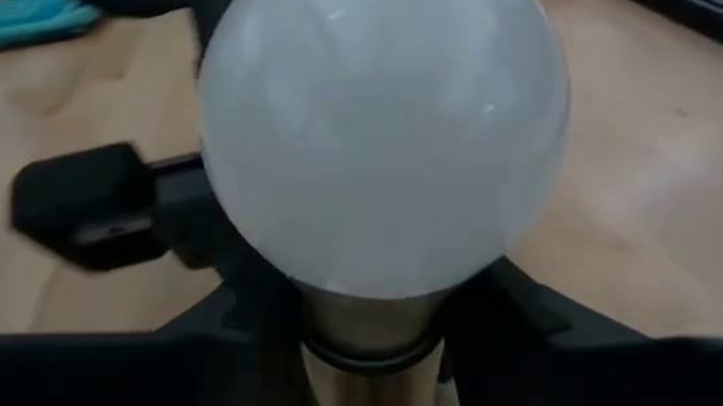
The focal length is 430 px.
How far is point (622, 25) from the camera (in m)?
0.371
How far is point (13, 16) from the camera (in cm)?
49.4
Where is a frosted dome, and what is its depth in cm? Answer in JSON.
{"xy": [380, 117], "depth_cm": 5.8}
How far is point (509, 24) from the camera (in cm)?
6.1
